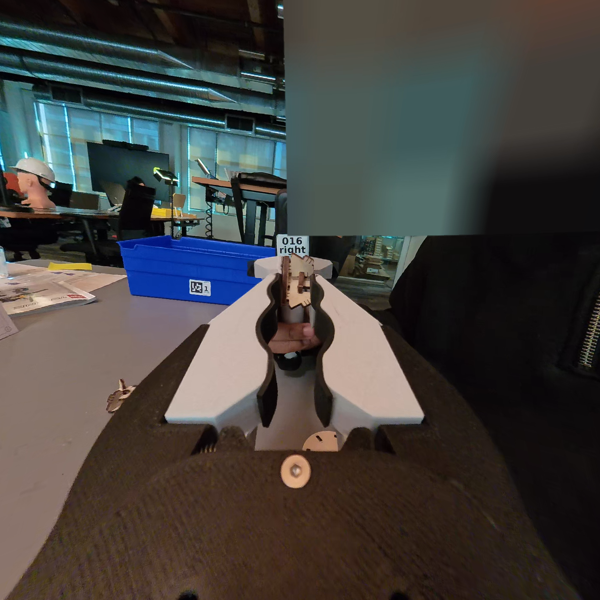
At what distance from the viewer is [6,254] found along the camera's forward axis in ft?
8.301

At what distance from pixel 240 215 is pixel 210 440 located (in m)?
1.732

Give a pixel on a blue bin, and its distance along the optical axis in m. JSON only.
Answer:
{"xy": [182, 269], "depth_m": 0.472}

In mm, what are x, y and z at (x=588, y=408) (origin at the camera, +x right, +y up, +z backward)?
(174, -65, -152)

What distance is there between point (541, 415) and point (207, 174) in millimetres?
5043

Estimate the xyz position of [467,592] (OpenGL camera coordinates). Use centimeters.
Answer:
(2.5, -4.3, -3.7)

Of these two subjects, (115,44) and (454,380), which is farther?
(115,44)

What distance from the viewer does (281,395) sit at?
271 millimetres

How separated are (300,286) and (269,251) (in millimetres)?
530

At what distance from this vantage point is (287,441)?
0.710 feet

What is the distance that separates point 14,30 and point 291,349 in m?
6.370

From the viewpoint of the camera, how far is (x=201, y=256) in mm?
463

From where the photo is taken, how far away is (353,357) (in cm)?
8.1

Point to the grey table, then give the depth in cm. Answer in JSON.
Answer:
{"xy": [65, 373], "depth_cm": 26.0}

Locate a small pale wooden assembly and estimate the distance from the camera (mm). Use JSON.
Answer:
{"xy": [300, 284], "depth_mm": 144}

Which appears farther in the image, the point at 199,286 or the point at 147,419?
the point at 199,286

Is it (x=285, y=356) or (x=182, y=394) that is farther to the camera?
(x=285, y=356)

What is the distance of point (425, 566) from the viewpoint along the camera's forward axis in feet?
0.129

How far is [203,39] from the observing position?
3.720 meters

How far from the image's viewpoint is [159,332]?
36.7 cm
